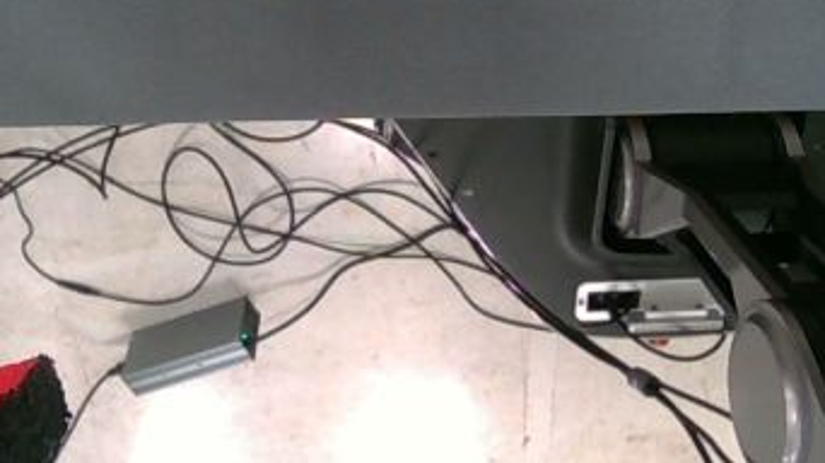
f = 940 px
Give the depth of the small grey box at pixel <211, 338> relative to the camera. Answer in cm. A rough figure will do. 142 cm
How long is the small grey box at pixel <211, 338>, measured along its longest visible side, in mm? 220 mm
